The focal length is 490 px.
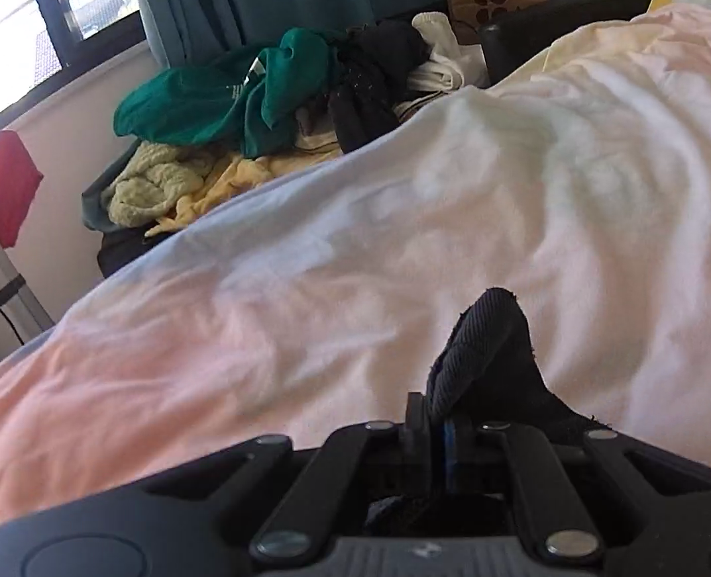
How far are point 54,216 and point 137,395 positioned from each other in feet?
4.453

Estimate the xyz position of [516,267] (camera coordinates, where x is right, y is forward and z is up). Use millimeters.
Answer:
(90, 269, 12)

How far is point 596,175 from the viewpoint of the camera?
0.294 m

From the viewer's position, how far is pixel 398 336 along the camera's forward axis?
10.53 inches

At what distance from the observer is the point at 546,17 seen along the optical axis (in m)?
0.777

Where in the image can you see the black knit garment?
(488, 352)

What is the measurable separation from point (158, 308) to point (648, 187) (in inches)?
14.41

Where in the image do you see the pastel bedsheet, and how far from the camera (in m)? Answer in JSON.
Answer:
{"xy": [488, 193], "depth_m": 0.319}

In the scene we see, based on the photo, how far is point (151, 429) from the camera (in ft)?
0.936

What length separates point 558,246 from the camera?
265mm

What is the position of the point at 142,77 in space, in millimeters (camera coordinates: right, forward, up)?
(-668, 1311, 630)

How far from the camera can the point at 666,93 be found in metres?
0.336

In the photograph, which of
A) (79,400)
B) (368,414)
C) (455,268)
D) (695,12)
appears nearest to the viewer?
(368,414)

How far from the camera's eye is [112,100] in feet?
4.301

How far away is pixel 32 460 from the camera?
0.309 m

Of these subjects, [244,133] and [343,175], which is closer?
[343,175]

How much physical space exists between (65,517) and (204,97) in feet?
4.301

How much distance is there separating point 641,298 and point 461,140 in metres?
0.200

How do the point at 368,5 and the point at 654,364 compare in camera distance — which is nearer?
the point at 654,364
